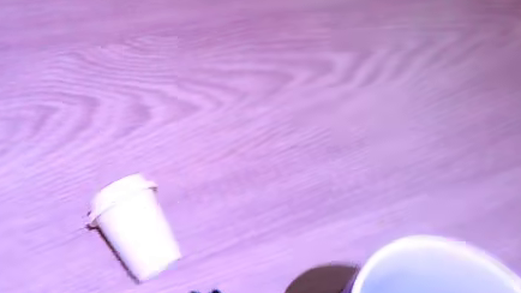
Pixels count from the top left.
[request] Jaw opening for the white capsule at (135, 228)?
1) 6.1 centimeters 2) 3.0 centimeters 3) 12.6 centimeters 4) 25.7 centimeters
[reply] 2
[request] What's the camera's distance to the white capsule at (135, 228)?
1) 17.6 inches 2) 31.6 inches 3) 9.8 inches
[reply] 3
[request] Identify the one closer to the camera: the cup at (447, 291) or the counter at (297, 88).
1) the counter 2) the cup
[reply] 2
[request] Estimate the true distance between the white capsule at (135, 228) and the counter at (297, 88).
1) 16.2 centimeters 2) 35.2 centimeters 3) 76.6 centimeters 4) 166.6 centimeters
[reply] 1
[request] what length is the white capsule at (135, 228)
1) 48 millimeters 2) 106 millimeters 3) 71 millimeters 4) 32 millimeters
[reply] 1
